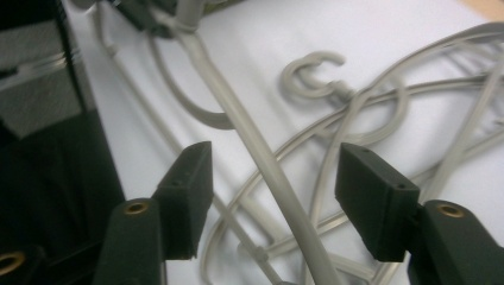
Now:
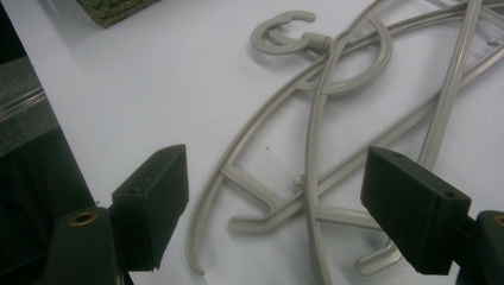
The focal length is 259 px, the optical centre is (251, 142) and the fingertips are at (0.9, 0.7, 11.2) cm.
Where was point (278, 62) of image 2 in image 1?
[303, 102]
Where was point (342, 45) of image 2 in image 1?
[364, 99]
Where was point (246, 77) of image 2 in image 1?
[272, 112]
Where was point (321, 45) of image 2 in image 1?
[345, 95]
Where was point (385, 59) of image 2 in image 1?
[401, 118]
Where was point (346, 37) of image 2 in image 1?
[369, 92]
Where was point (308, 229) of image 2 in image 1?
[303, 261]
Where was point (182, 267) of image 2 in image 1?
[195, 277]
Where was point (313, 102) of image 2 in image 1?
[329, 148]
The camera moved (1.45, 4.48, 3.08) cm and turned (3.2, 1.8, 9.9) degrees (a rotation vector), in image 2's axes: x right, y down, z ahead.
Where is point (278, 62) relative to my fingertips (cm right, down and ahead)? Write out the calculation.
Match in image 1: (303, 102)
Lens distortion: small
Corrected for the turn = (303, 102) rotated by (-3.2, -1.8, -9.9) degrees = (288, 109)
Disparity in y = 109 - 62 = 47 px
Pixels from centre = 109 - 142 = -33 px
Depth = (focal length * move down - pixels from centre * move ahead) / disparity = (259 * 4.48 - (-33) * 3.08) / 47 = (1160.32 - (-101.64)) / 47 = 1261.96 / 47 = 26.9 cm
Right of the camera = (x - centre x) * depth / focal length = (278 - 251) * 26.9 / 259 = 2.8 cm
Down from the camera = (y - centre y) * depth / focal length = (62 - 142) * 26.9 / 259 = -8.3 cm
From the fingertips = (right, down, depth) - fingertips = (2.8, -8.3, 26.9) - (0.9, 0.7, 11.2) = (1.9, -9.0, 15.7) cm
Between the fingers? no
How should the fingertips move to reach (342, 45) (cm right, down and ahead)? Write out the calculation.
Match in image 1: (364, 99)
Lens distortion: small
Corrected for the turn = (364, 99) rotated by (-3.2, -1.8, -9.9) degrees = (346, 96)
Disparity in y = 96 - 45 = 51 px
Pixels from centre = 96 - 142 = -46 px
Depth = (focal length * move down - pixels from centre * move ahead) / disparity = (259 * 4.48 - (-46) * 3.08) / 51 = (1160.32 - (-141.68)) / 51 = 1302 / 51 = 25.5 cm
Right of the camera = (x - centre x) * depth / focal length = (342 - 251) * 25.5 / 259 = 9.0 cm
Down from the camera = (y - centre y) * depth / focal length = (45 - 142) * 25.5 / 259 = -9.6 cm
From the fingertips = (right, down, depth) - fingertips = (9.0, -9.6, 25.5) - (0.9, 0.7, 11.2) = (8.1, -10.3, 14.3) cm
Between the fingers? no
